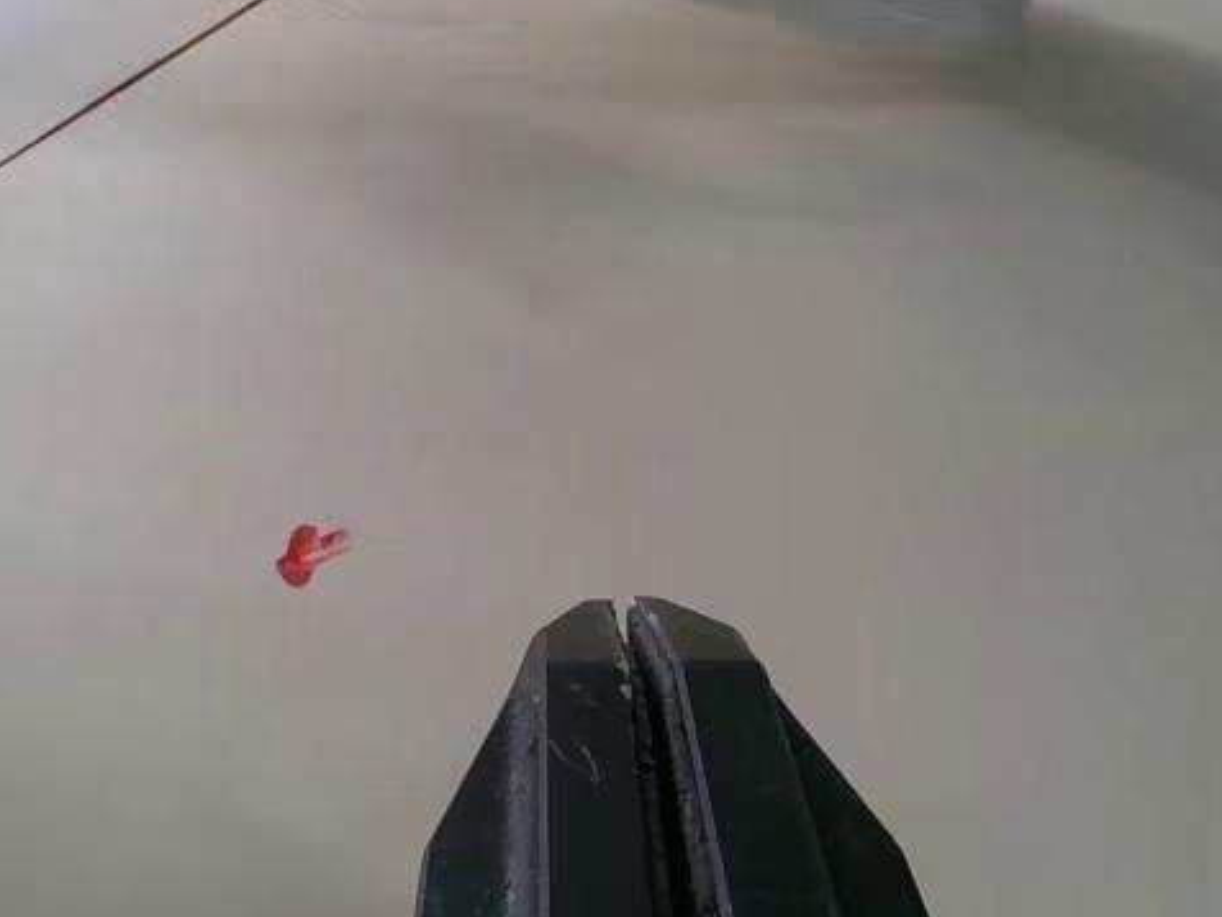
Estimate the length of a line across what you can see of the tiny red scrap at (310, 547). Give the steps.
Actual size: about 1.3 cm
Edges: (280, 575), (331, 528)
Size in the image = sqrt((331 - 280)^2 + (575 - 528)^2) = 69 px
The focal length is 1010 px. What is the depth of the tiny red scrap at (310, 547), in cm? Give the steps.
Depth = focal length * actual size / size in the image = 1010 * 1.3 / 69 = 19.0 cm
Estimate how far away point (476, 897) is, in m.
0.063
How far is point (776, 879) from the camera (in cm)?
6.1
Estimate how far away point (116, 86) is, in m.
0.271
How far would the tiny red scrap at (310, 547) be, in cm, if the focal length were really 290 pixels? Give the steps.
Depth = focal length * actual size / size in the image = 290 * 1.3 / 69 = 5.5 cm
